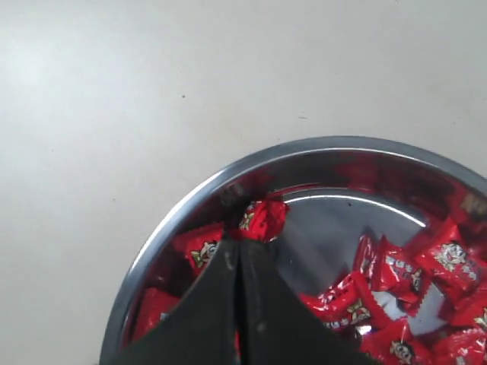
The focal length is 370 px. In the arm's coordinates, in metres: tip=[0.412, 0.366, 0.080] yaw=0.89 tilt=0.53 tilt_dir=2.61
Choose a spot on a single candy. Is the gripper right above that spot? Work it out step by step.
Single candy: pixel (262, 219)
Going straight down, the gripper lands at: (252, 251)
Gap right in the image ≈ 0.006 m
Gap up in the image ≈ 0.018 m
Image right, in the arm's axes = (cos(yaw), sin(yaw)) = (cos(0.89), sin(0.89)) = (0.629, 0.777)
Image up, in the arm's axes = (-sin(yaw), cos(yaw)) = (-0.777, 0.629)
Move = gap right * image right + gap up * image up = 0.006 * (0.629, 0.777) + 0.018 * (-0.777, 0.629) = (-0.010, 0.016) m
Target = tip + move = (0.412, 0.366) + (-0.010, 0.016) = (0.402, 0.382) m
Length of the move = sqrt((-0.010)^2 + 0.016^2) = 0.019 m
Lined up (within 0.02 m)? 0.019 < 0.02, so yes
